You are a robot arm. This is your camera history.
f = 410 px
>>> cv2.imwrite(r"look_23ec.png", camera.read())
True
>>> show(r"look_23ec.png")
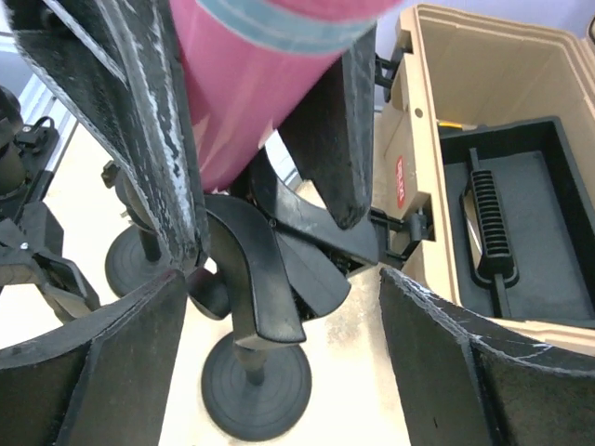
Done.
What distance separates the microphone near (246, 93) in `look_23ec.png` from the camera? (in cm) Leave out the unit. 7.8
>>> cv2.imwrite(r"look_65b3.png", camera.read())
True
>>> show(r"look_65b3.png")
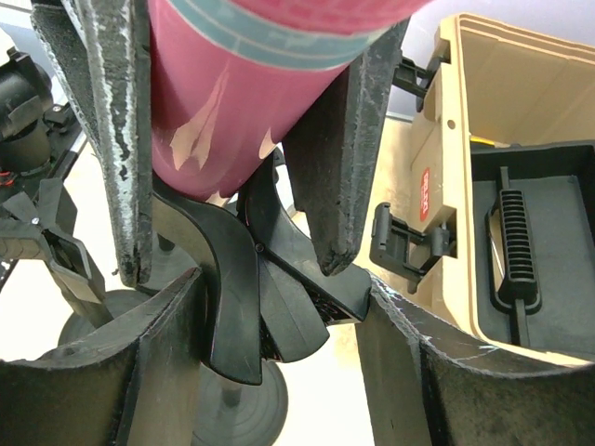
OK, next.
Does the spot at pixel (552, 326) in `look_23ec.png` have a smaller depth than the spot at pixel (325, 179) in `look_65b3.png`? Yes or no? no
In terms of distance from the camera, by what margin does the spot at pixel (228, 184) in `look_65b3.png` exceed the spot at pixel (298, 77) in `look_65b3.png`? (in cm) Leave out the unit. 4.4
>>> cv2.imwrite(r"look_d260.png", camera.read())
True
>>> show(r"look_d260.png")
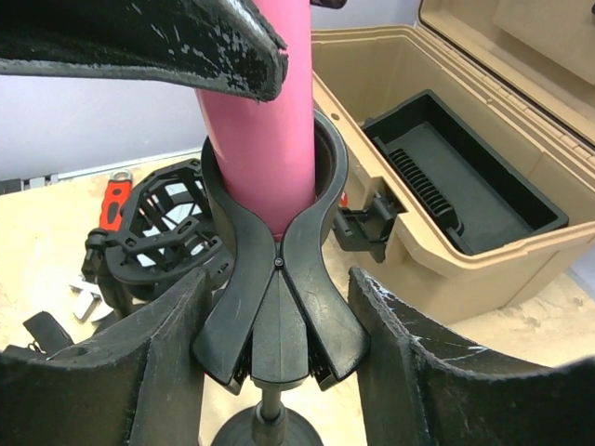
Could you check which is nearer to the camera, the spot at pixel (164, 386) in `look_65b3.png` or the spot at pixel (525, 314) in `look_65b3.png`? spot at pixel (164, 386) in `look_65b3.png`
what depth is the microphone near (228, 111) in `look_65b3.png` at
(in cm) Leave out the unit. 7.1
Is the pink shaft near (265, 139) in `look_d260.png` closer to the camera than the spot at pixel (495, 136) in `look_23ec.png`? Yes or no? yes
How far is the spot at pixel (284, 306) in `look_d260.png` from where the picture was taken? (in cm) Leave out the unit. 11.3
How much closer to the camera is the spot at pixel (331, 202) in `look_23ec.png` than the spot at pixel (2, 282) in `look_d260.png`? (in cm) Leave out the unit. 35.4
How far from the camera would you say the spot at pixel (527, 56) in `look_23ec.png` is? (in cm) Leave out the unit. 56.3
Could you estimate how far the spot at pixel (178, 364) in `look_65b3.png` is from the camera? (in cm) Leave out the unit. 9.9
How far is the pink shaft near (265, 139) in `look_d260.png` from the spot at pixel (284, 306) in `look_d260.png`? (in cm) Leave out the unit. 4.7
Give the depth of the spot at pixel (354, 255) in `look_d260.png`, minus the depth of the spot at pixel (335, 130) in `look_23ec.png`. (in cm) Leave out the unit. 44.1
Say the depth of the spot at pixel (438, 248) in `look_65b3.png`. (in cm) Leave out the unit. 33.3
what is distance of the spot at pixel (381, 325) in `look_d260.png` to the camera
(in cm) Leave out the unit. 9.8
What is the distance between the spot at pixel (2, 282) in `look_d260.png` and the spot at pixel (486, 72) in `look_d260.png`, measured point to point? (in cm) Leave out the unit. 66.7
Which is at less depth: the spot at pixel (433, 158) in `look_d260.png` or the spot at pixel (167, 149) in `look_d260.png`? spot at pixel (433, 158) in `look_d260.png`
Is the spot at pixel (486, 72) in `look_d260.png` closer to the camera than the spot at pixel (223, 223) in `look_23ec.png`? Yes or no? no
